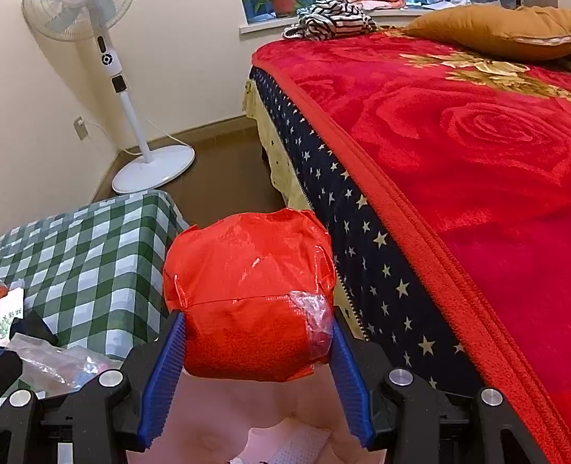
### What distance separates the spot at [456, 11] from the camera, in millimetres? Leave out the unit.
538

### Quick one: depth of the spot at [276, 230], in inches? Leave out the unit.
5.2

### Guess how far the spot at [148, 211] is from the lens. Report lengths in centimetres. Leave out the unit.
46.5

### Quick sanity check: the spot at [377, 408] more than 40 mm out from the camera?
yes

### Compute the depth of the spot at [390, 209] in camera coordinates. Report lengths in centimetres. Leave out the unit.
21.0

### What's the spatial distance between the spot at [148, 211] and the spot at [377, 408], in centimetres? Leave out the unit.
46.6

